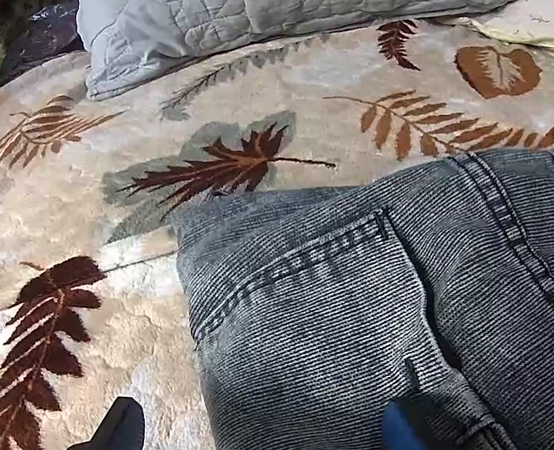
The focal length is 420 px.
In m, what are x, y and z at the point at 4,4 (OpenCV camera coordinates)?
(-0.449, -0.403, 0.530)

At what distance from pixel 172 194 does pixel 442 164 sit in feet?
0.559

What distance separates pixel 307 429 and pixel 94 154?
0.960 feet

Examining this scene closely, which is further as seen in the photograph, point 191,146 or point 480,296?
point 191,146

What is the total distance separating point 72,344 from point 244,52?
1.276 feet

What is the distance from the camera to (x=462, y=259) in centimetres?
12.9

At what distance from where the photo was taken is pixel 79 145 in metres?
0.340

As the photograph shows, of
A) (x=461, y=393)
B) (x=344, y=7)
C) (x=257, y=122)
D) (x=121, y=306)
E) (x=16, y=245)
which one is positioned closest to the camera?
(x=461, y=393)

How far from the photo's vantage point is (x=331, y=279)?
141 mm

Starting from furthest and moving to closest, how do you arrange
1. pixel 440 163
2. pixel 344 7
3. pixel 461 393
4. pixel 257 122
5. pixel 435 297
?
pixel 344 7 → pixel 257 122 → pixel 440 163 → pixel 435 297 → pixel 461 393

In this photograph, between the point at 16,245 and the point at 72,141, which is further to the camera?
the point at 72,141

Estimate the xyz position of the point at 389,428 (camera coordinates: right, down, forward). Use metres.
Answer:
(0.029, 0.051, 0.095)

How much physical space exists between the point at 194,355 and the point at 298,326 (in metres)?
0.062

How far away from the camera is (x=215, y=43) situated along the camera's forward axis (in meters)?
0.448

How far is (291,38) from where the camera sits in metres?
0.450

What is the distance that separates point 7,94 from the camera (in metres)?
0.458

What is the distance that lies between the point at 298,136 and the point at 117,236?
146 mm

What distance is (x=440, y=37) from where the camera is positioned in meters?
0.445

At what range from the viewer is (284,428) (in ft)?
0.364

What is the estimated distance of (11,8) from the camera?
0.539 metres

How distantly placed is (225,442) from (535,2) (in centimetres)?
61.3

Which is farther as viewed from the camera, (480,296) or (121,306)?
(121,306)

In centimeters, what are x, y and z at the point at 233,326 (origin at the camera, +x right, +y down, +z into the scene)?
(-1.5, 3.6, 14.4)
